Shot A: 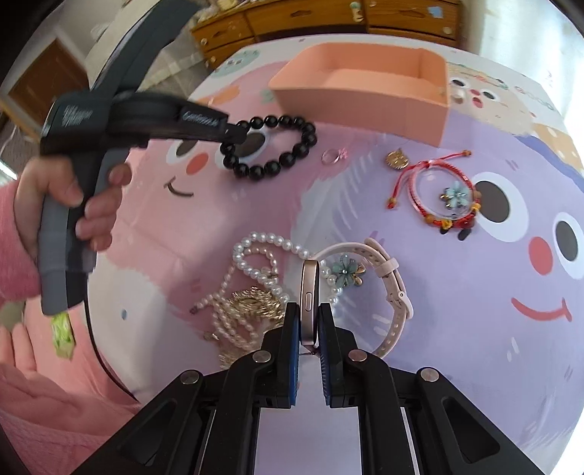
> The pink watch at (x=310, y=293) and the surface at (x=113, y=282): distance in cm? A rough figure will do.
24 centimetres
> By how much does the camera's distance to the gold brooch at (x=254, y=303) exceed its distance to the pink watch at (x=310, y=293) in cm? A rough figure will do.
4 centimetres
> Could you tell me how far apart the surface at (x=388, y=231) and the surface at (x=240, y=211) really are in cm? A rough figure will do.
11 centimetres
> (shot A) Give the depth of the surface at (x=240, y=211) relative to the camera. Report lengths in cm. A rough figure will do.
18 centimetres
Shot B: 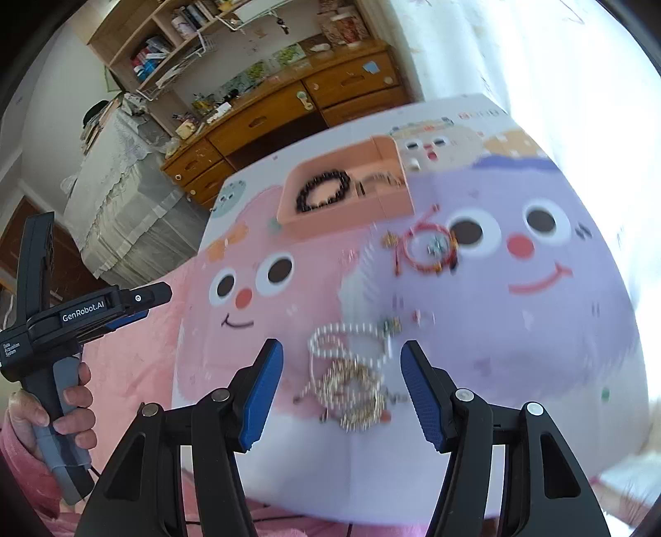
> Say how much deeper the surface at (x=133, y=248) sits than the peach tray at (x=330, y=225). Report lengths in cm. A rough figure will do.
94 centimetres
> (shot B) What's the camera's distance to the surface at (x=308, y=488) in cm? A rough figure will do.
20 centimetres
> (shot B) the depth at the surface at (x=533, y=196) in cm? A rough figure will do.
24 centimetres
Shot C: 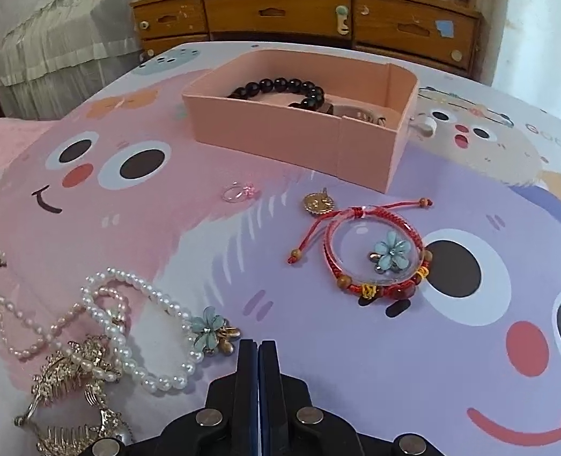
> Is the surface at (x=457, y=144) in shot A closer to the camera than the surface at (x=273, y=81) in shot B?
yes
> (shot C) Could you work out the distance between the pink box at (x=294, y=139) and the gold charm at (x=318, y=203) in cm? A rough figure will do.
5 centimetres
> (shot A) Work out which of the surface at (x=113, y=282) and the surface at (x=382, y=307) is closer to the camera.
the surface at (x=382, y=307)
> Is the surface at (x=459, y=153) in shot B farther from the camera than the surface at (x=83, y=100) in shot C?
no
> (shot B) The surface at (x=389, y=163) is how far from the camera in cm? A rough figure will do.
36 centimetres
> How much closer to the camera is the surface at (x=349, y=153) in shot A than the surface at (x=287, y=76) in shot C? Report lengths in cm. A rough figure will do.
16 centimetres
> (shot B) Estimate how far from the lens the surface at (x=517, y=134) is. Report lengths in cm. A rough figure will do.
29 centimetres
